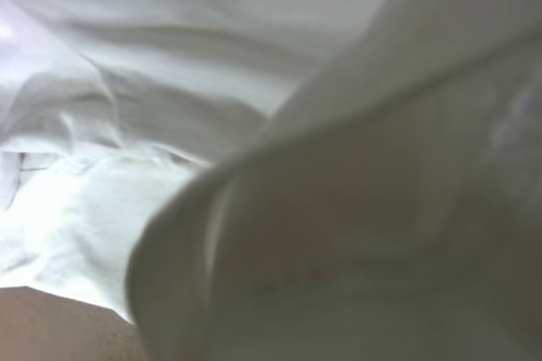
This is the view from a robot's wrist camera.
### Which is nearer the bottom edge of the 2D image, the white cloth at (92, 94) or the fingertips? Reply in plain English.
The fingertips are nearer the bottom of the 2D image than the white cloth at (92, 94).

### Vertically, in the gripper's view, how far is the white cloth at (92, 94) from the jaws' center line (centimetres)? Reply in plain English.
Nudge it 4.3 centimeters up.

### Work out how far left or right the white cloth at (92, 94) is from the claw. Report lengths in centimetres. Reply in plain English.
It's 9.0 centimeters left.

